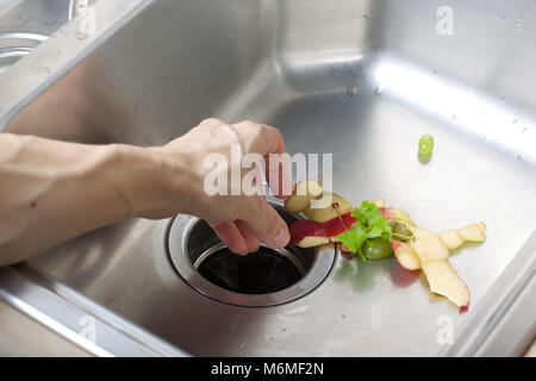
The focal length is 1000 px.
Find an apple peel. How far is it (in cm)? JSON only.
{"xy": [447, 282], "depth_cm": 61.2}
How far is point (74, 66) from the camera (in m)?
0.614
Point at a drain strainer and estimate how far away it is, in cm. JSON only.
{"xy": [244, 270], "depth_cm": 68.8}
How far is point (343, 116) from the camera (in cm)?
74.3
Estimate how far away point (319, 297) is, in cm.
62.6
